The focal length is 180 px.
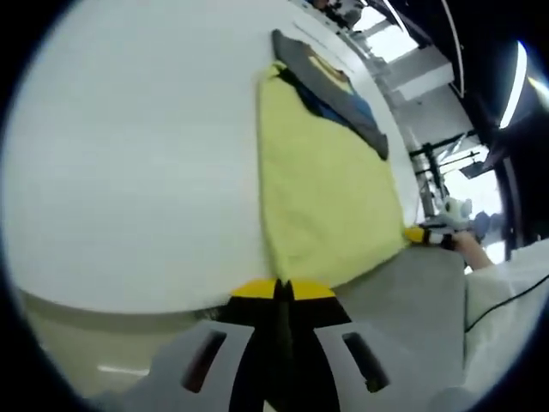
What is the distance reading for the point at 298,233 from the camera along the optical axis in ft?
0.457

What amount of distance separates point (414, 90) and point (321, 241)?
4804 millimetres

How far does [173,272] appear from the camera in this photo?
8.2cm

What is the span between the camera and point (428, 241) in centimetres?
29.1

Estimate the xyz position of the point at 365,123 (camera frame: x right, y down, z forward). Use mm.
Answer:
(177, -164, 328)

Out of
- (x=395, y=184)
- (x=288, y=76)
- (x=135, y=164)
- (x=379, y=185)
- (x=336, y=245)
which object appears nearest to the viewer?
(x=135, y=164)

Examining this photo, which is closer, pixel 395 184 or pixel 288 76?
pixel 288 76

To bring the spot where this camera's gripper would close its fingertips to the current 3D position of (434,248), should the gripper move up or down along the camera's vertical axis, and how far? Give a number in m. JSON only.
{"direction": "down", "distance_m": 0.055}

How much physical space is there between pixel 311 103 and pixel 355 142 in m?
0.106

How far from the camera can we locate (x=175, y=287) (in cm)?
8.0

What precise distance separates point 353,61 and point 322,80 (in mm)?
682

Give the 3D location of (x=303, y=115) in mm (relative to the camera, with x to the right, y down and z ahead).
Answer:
(25, -98, 190)

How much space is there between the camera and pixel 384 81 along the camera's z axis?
2.403 m

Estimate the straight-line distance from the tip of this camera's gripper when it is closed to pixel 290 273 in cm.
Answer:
0.9

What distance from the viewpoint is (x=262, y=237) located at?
4.83 inches

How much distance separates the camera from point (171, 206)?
0.296 feet

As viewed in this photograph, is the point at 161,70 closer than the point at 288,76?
Yes

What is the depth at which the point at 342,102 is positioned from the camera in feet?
0.921

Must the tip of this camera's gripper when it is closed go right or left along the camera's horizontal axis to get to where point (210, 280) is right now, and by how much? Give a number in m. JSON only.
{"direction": "left", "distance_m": 0.039}

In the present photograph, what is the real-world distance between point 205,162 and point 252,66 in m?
0.140

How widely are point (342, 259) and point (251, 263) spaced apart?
9.8 centimetres

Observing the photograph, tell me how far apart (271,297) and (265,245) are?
0.135 feet

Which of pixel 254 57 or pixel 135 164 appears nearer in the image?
pixel 135 164

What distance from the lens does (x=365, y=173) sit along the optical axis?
26.0 centimetres

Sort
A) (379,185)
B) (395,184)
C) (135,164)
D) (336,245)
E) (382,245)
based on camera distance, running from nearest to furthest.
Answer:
(135,164) → (336,245) → (382,245) → (379,185) → (395,184)

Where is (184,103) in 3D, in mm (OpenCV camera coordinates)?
(-72, -73, 106)

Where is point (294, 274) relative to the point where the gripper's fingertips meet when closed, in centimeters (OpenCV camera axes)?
(1.2, 0.3, 0.2)
